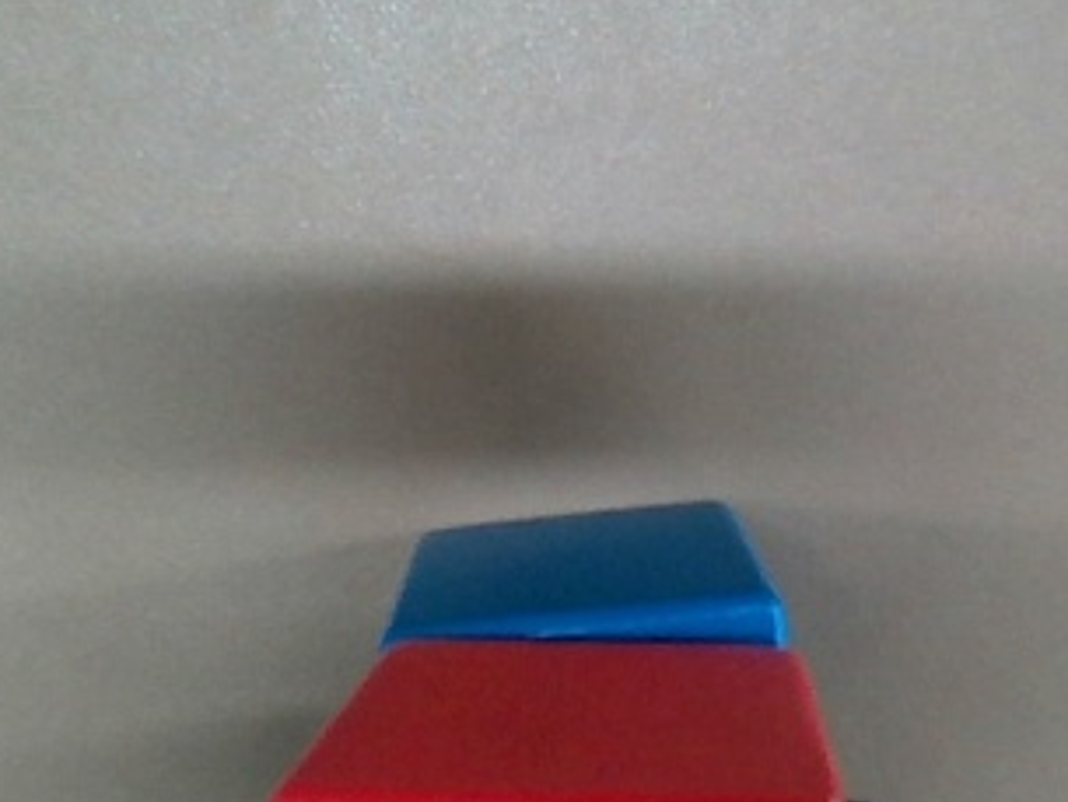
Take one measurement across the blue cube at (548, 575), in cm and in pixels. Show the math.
Real span ~ 4.9 cm
Edge pixels: (407, 577), (764, 574)
Span in the image = sqrt((764 - 407)**2 + (577 - 574)**2) = 357 px
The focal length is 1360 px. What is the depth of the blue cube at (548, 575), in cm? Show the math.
Depth = focal length * real span / span in the image = 1360 * 4.9 / 357 = 18.7 cm
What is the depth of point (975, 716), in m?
0.22
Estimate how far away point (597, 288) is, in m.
0.20
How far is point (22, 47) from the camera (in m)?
0.19
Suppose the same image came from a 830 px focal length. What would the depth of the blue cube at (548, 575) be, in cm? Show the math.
Depth = focal length * real span / span in the image = 830 * 4.9 / 357 = 11.4 cm
